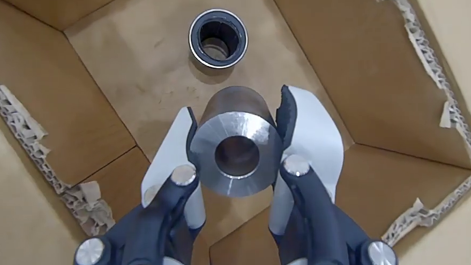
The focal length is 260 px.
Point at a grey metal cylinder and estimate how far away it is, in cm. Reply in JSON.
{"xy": [237, 153], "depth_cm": 10.3}
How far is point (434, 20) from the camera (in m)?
0.151
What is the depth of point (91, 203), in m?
0.139
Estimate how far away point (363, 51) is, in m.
0.212
